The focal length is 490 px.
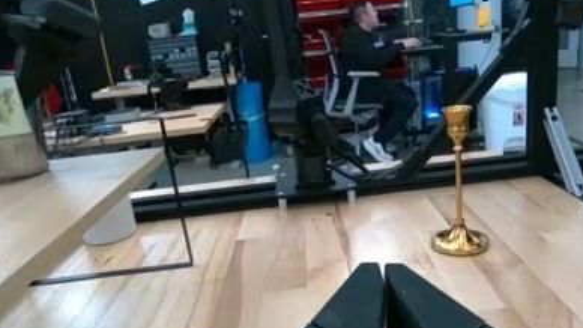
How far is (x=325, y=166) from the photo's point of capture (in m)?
0.77

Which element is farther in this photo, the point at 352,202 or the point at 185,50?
the point at 185,50

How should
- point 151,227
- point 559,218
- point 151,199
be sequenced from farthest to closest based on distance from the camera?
point 151,199 > point 151,227 > point 559,218

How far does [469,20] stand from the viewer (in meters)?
3.93

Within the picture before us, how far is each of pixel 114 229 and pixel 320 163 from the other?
0.31 meters

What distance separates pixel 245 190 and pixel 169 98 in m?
3.38

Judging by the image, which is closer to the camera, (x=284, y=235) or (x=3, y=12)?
(x=3, y=12)

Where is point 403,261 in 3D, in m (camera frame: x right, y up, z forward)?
(0.126, -0.109, 0.531)

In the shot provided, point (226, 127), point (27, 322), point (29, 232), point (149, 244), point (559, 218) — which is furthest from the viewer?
point (226, 127)

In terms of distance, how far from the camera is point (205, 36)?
474.1 centimetres

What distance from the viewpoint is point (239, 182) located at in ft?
2.82

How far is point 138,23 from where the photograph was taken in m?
4.64

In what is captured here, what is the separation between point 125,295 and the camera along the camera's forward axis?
54.3 cm

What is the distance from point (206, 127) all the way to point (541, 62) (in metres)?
1.63

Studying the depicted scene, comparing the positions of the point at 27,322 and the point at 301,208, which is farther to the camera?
the point at 301,208

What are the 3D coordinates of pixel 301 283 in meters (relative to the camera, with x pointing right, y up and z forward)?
(0.011, -0.128, 0.514)

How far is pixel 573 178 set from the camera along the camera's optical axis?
2.192 feet

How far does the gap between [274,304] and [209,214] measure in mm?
322

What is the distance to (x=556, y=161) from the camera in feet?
2.31

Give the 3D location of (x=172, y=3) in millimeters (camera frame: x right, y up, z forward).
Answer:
(-1055, 1425, 4613)

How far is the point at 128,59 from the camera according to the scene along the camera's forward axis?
4.72 meters

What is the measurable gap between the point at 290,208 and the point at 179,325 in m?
0.32

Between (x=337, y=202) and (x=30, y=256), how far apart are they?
51.3cm
